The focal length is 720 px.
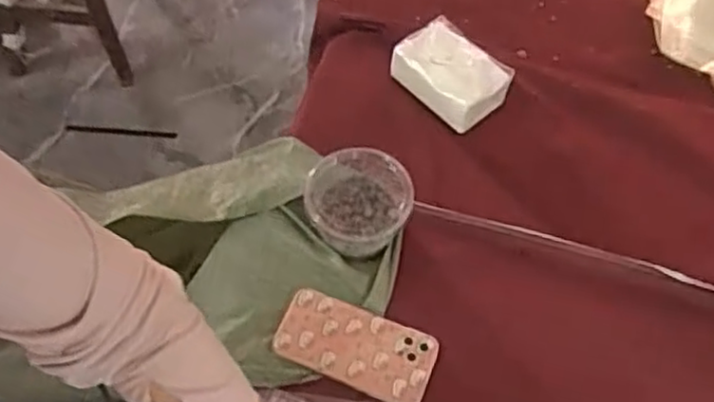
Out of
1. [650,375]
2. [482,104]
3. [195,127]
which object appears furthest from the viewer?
[195,127]

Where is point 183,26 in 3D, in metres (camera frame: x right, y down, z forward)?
(-0.417, -0.422, 1.731)

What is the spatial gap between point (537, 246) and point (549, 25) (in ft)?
1.157

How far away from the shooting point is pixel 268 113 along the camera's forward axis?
160.8cm

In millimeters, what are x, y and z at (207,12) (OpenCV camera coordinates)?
(-365, -460, 1754)

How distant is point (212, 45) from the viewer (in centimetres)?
169.4

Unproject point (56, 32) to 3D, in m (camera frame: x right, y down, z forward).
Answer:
(-0.663, -0.372, 1.585)

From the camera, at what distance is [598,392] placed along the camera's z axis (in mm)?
714

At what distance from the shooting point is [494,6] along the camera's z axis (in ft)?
3.343

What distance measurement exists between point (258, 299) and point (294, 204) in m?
0.112

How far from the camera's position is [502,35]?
3.225 ft

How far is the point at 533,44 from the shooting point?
0.965 meters

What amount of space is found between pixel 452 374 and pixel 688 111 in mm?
486

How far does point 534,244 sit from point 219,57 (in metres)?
1.077

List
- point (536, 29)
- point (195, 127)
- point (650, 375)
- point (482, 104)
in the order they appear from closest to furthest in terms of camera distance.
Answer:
point (650, 375)
point (482, 104)
point (536, 29)
point (195, 127)

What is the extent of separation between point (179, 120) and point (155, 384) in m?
1.242

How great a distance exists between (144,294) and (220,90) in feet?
4.123

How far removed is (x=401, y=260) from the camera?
78.7 cm

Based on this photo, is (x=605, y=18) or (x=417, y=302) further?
(x=605, y=18)

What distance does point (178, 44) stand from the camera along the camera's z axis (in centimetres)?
169.0

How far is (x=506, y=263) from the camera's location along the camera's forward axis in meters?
0.802

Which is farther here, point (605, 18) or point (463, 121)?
point (605, 18)
